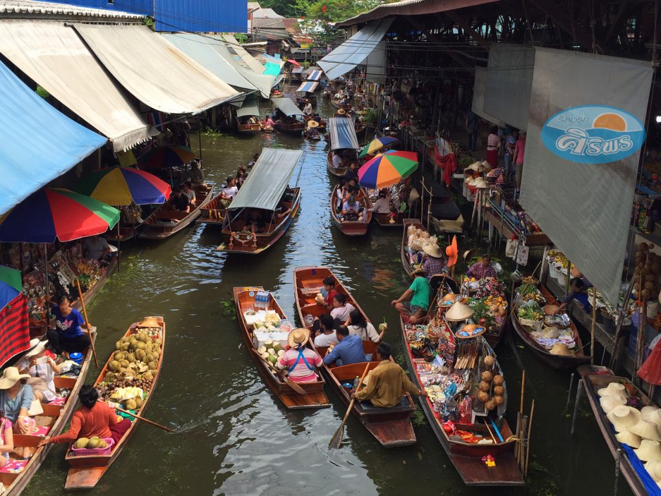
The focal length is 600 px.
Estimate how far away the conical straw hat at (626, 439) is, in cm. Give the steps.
Opposite edges: (615, 434), (640, 444)
Actual size ≈ 33.1 cm
Size in pixels = √((640 − 615)² + (444 − 434)²) = 27 px
Depth = focal length × actual size ÷ size in pixels = 600 × 33.1 ÷ 27 = 735.6 cm
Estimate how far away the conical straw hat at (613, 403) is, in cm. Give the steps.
Opposite edges: (599, 401), (626, 401)
Actual size ≈ 35.9 cm
Size in pixels = 626 − 599 = 27 px
Depth = focal length × actual size ÷ size in pixels = 600 × 35.9 ÷ 27 = 797.8 cm
